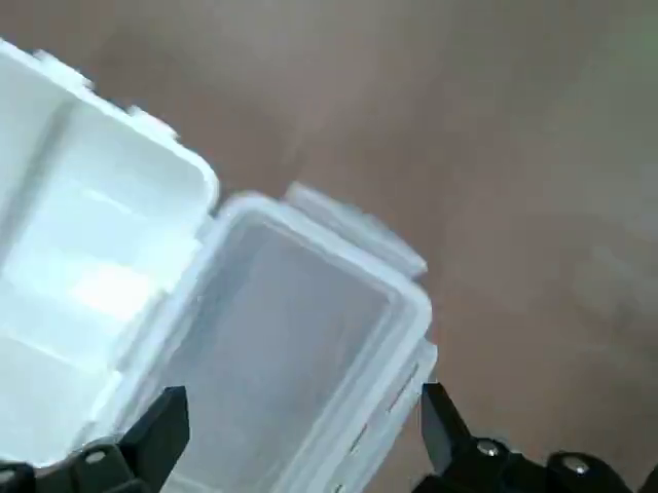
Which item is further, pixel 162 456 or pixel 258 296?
pixel 258 296

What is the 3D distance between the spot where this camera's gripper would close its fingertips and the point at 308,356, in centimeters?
21.1

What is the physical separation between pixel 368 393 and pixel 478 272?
0.506ft

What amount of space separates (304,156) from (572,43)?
0.255 meters

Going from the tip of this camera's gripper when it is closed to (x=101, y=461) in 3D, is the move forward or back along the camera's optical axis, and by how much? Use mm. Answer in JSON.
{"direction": "back", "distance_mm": 61}

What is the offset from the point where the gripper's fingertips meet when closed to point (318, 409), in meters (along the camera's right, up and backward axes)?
(-0.003, -0.096, -0.216)

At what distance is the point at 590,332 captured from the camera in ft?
1.305

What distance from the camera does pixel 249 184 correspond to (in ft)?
1.076

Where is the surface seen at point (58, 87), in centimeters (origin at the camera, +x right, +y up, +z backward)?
(-20.1, 11.9, -29.2)

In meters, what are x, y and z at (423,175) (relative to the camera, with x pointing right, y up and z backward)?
(0.081, 0.064, -0.348)

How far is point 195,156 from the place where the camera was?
300 millimetres

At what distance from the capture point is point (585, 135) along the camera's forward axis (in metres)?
0.362

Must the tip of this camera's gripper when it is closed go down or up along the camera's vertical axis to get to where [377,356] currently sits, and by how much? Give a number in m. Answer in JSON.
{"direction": "down", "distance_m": 0.047}

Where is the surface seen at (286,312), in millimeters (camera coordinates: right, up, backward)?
(-39, -57, -351)

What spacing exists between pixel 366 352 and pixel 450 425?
26.6 centimetres

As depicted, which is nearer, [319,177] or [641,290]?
[319,177]

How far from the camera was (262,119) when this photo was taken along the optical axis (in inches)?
12.64

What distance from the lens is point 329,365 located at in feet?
1.200

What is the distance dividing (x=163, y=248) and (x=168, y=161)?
70 millimetres

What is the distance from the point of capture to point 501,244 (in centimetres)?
36.9

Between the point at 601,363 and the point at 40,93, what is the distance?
1.826ft

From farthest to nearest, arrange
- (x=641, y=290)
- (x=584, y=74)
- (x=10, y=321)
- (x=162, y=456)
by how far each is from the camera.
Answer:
1. (x=641, y=290)
2. (x=584, y=74)
3. (x=10, y=321)
4. (x=162, y=456)

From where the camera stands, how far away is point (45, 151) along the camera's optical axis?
30.0 cm

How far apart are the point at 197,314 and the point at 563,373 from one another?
1.192 ft

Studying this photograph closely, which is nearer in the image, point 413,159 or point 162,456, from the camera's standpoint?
point 162,456

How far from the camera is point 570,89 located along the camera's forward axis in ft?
1.157

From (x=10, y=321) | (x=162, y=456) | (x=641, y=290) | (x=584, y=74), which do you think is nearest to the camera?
(x=162, y=456)
